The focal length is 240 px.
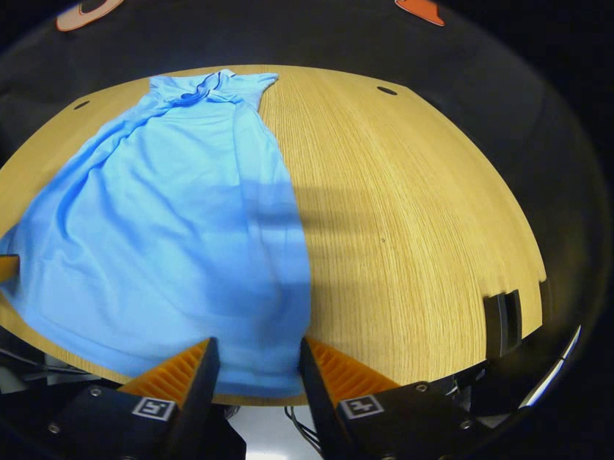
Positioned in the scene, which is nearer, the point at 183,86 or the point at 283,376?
the point at 283,376

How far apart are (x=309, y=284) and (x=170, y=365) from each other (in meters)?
0.101

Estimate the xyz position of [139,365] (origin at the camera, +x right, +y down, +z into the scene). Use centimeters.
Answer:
(-9.9, 9.7, 9.6)

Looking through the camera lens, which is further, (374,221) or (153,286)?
(374,221)

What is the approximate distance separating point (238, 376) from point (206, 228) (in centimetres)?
11.8

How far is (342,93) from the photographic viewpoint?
1.323 feet

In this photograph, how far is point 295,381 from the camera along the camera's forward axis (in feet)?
0.369

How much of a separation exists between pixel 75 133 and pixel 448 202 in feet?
1.972

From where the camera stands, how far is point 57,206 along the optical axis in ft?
0.444

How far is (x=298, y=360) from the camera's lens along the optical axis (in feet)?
0.393

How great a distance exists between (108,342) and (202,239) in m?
0.110

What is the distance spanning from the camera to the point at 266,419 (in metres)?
0.533

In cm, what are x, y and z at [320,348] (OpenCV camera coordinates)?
(1.1, 7.5, 11.8)

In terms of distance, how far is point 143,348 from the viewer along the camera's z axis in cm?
10.3

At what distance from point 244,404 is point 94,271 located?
0.502ft

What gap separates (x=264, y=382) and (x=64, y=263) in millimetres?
190

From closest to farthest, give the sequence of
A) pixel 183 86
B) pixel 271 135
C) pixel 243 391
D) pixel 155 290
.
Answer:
pixel 243 391 < pixel 155 290 < pixel 271 135 < pixel 183 86

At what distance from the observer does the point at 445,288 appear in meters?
0.168

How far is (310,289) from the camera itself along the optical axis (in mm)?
148

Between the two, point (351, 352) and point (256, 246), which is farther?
point (256, 246)

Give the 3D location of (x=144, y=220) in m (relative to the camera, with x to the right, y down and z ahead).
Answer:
(-0.126, -0.011, 0.153)

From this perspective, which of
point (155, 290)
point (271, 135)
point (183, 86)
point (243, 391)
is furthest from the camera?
point (183, 86)

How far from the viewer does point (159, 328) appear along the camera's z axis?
0.113 metres
